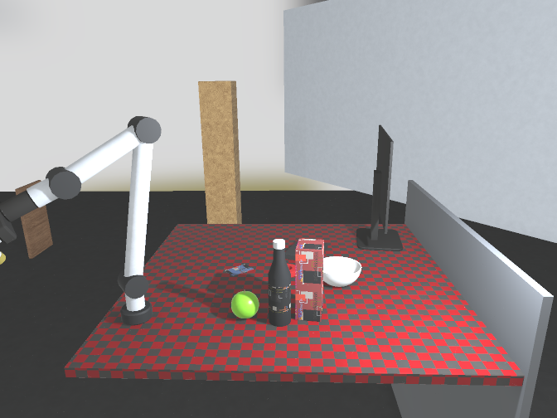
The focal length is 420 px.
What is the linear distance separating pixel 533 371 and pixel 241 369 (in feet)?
2.06

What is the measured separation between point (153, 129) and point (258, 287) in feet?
1.91

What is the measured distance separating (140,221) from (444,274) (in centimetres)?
97.4

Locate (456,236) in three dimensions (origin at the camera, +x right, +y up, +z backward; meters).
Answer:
(0.546, -0.086, -1.287)

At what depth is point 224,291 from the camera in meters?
1.28

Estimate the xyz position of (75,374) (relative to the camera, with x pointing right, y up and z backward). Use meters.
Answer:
(-0.468, -0.382, -0.951)

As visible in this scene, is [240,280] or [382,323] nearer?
[382,323]

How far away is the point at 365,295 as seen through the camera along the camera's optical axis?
1.25 meters

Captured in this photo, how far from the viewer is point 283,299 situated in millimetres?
1074

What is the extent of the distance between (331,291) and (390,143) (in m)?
0.50

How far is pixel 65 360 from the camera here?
2.33m

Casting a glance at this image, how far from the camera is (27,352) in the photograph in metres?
2.40

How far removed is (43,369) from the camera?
225.3cm

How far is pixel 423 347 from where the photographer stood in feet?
3.31

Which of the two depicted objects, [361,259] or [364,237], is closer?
[361,259]

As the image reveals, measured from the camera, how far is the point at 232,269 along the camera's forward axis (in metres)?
1.43

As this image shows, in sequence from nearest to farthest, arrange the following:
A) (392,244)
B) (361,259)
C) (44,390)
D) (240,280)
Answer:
(240,280) → (361,259) → (392,244) → (44,390)
